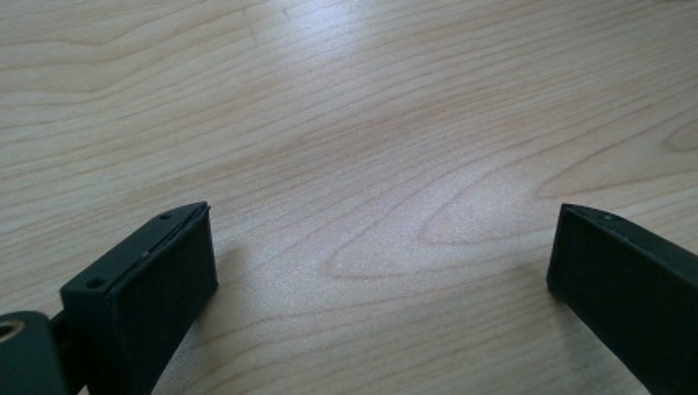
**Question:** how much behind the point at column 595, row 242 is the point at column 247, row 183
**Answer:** approx. 3.9 centimetres

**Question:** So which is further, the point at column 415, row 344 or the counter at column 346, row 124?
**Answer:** the counter at column 346, row 124

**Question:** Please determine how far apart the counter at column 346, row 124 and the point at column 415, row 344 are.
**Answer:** approx. 7.1 centimetres

